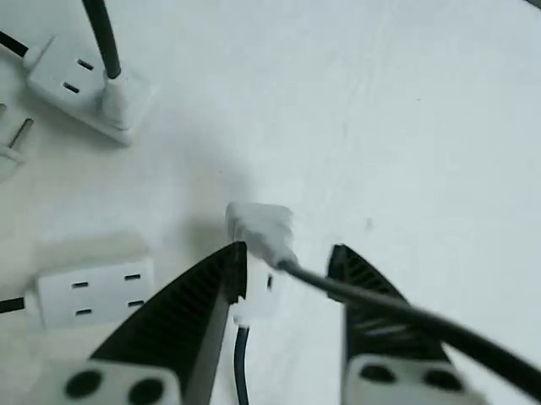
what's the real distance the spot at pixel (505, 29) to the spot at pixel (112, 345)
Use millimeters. 272 mm
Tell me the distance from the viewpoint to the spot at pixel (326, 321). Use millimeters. 208 mm
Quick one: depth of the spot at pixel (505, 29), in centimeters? 23.6 cm
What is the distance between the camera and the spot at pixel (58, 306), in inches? 6.4 in
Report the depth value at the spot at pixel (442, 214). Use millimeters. 223 mm
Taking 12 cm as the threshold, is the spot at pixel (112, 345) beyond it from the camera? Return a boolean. false
